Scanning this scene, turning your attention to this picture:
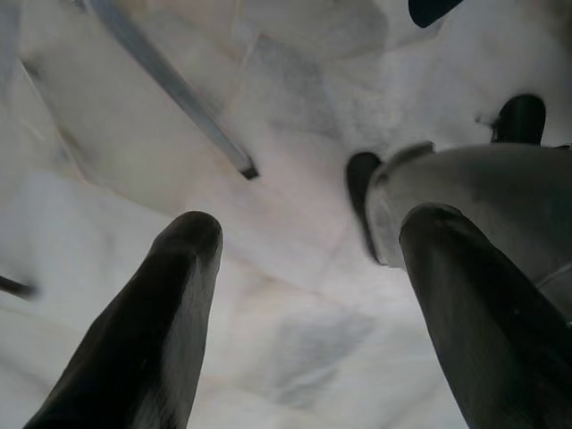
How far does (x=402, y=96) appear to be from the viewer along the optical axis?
552 mm

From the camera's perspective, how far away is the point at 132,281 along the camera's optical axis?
0.069m

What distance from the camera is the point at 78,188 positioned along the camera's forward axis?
592mm

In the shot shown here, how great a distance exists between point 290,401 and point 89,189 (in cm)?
51.7

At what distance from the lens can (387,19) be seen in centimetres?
52.7

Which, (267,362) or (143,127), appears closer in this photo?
(143,127)

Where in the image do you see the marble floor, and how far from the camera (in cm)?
(286, 340), 64.3 cm

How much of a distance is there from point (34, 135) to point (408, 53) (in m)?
0.595

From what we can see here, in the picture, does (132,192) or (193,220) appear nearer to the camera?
(193,220)

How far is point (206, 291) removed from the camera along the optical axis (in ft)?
0.291

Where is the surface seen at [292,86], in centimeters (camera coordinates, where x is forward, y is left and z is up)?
(54.9, -1.3, 19.4)

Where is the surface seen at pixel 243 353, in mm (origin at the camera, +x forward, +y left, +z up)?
(650, 73, -249)

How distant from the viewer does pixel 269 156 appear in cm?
57.1

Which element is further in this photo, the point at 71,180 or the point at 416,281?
the point at 71,180

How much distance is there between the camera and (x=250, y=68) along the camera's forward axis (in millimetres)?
543

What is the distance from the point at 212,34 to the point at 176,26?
0.174 ft

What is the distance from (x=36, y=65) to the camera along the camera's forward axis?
552mm

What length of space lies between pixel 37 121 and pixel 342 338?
24.35 inches
